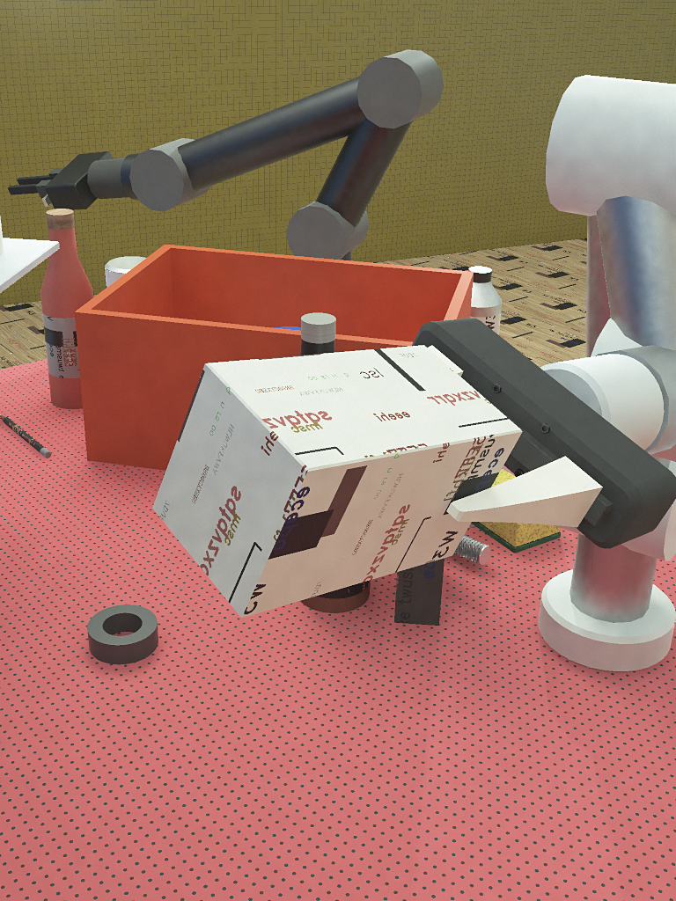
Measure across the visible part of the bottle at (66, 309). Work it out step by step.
True size ≈ 23.6 cm
Edge pixels: (66, 208), (66, 408)
Apparent size = 408 − 208 = 200 px
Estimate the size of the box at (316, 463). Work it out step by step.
True size ≈ 15.4 cm
Edge pixels: (155, 511), (498, 409)
Apparent size = √((498 − 155)² + (511 − 409)²) = 358 px
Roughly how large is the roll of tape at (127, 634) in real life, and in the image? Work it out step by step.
True size ≈ 5.5 cm
Edge pixels: (88, 634), (157, 634)
Apparent size = 157 − 88 = 69 px
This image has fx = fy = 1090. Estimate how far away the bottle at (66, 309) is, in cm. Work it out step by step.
Depth = focal length × true size ÷ apparent size = 1090 × 23.6 ÷ 200 = 128.6 cm
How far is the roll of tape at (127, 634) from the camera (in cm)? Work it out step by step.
Depth = focal length × true size ÷ apparent size = 1090 × 5.5 ÷ 69 = 86.9 cm
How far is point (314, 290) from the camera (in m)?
1.31
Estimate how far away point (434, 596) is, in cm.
91.7
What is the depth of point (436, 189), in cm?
433.6
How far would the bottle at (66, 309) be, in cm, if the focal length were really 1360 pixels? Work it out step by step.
Depth = focal length × true size ÷ apparent size = 1360 × 23.6 ÷ 200 = 160.5 cm
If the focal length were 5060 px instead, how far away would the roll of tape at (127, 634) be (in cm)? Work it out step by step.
Depth = focal length × true size ÷ apparent size = 5060 × 5.5 ÷ 69 = 403.3 cm
